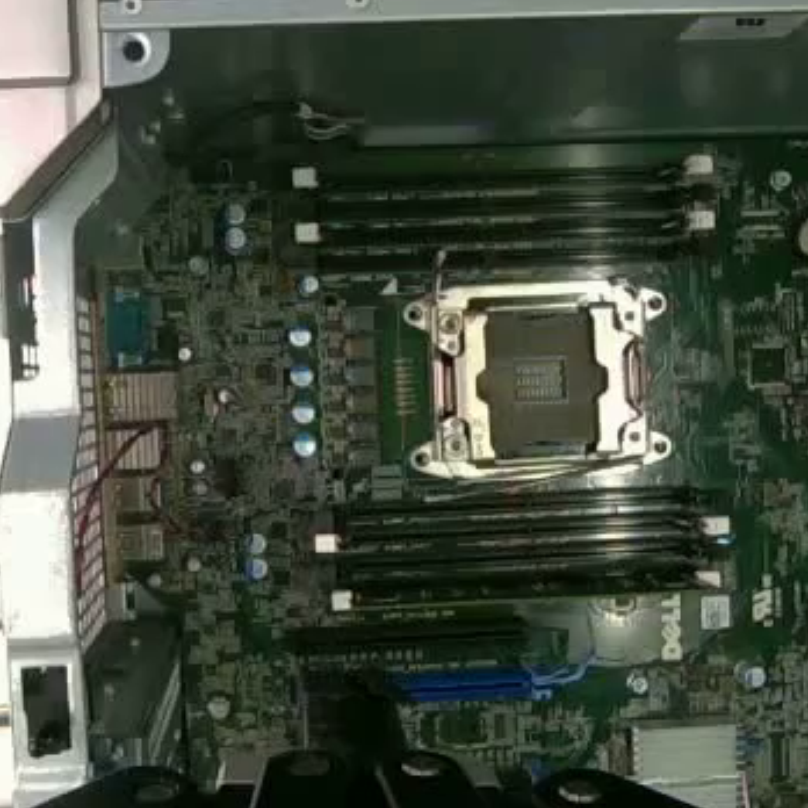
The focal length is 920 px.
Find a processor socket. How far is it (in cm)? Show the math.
Location: (537, 363)
Opposite edges: (433, 385), (644, 376)
Span in the image = √((644 − 433)² + (385 − 376)²) = 211 px
Physical span ≈ 8.2 cm
Depth = focal length × physical span / span in the image = 920 × 8.2 / 211 = 35.8 cm
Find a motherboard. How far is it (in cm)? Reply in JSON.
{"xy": [511, 437], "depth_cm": 35.1}
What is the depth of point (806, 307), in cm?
35.7
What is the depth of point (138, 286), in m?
0.345
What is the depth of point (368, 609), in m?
0.350
